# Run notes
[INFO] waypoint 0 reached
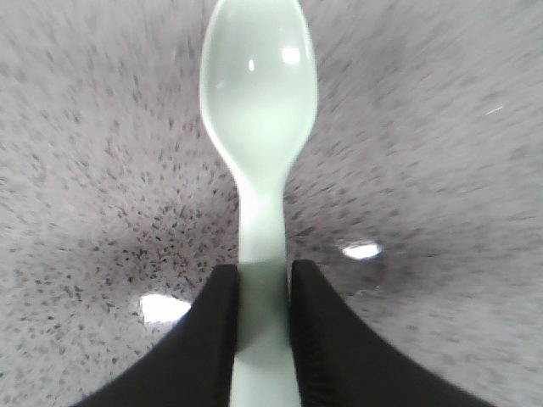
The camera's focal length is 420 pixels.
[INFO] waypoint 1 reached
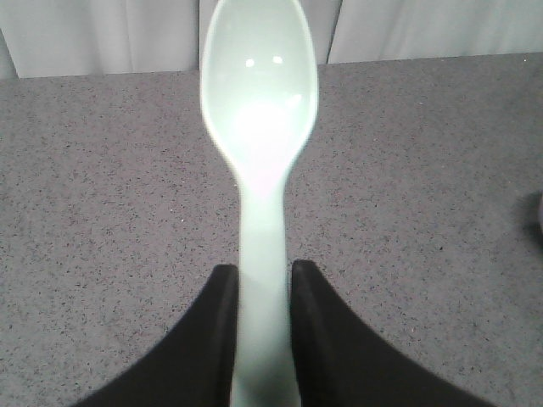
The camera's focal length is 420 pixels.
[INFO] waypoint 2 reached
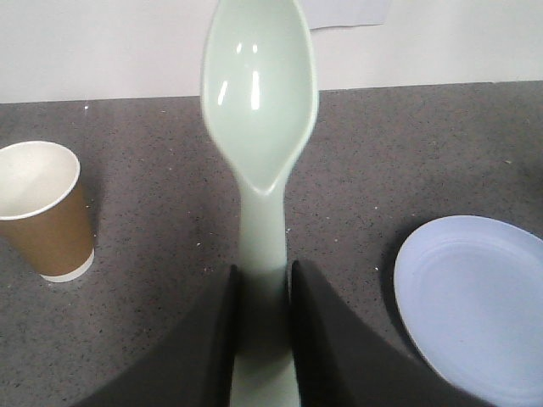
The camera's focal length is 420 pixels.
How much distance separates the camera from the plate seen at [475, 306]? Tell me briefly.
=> Around 17.8 in.
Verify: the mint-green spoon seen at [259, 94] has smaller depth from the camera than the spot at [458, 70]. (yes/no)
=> Yes
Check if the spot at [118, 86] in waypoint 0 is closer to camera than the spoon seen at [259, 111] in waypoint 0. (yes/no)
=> No
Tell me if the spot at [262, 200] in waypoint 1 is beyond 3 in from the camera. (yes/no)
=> Yes
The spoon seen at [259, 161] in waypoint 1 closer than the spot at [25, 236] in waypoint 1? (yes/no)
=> Yes
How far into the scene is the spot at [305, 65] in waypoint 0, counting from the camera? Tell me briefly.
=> Maybe 5.2 in.
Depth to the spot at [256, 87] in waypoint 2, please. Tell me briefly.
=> Roughly 5.0 in from the viewpoint.
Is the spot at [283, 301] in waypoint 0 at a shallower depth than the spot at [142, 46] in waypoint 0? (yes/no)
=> Yes
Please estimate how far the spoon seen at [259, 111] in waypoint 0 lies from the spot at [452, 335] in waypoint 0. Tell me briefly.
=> Looks like 4.8 in.
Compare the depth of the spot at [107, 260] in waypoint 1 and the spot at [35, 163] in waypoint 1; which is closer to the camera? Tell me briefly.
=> The spot at [107, 260] in waypoint 1, it seems.
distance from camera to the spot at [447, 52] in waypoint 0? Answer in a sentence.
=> The spot at [447, 52] in waypoint 0 sits about 6.7 in away.
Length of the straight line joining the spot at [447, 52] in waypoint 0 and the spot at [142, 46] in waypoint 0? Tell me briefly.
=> About 4.9 in.
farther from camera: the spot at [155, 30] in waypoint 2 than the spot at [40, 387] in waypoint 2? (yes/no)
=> Yes
